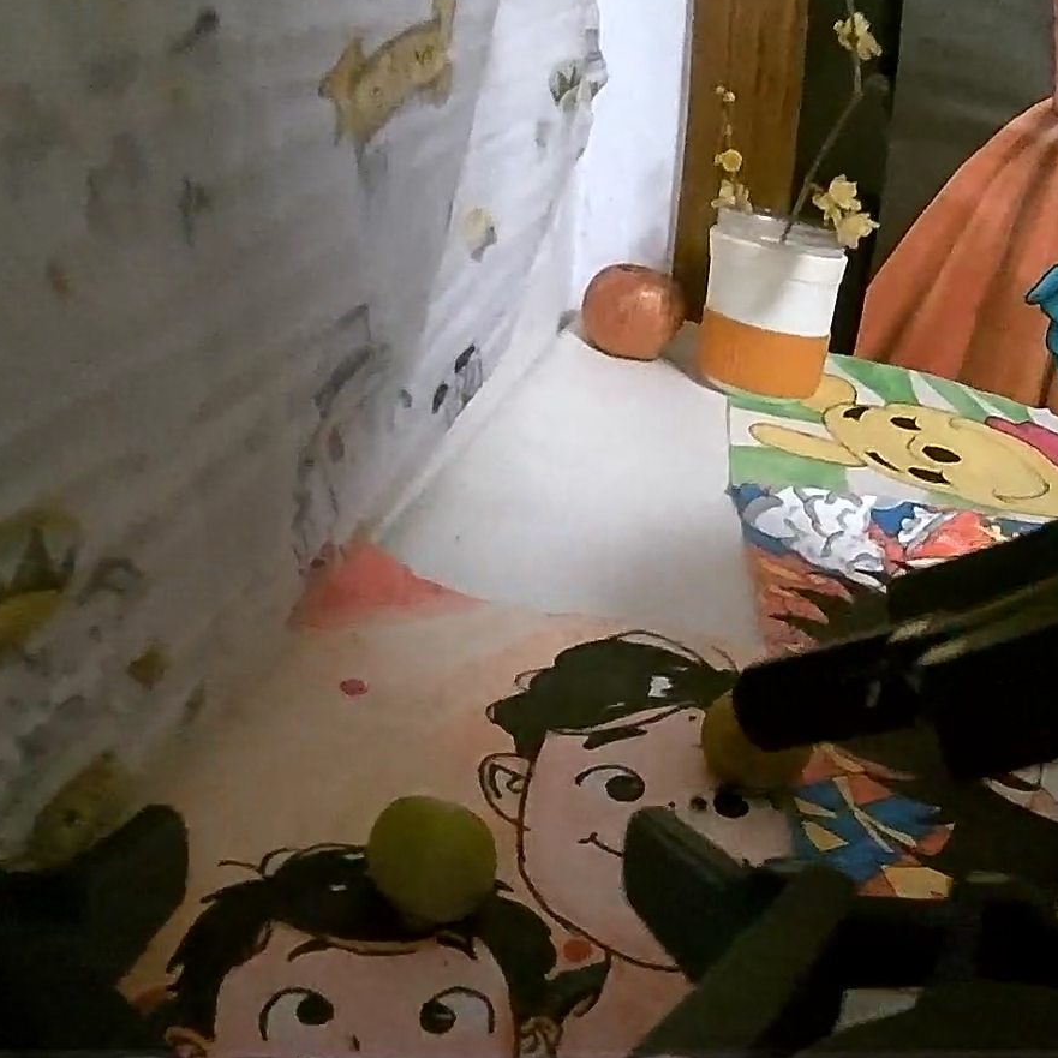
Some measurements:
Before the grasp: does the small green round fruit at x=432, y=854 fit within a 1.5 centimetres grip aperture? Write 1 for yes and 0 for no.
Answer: 0
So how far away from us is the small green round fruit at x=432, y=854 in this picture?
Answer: I'd estimate 173 millimetres.
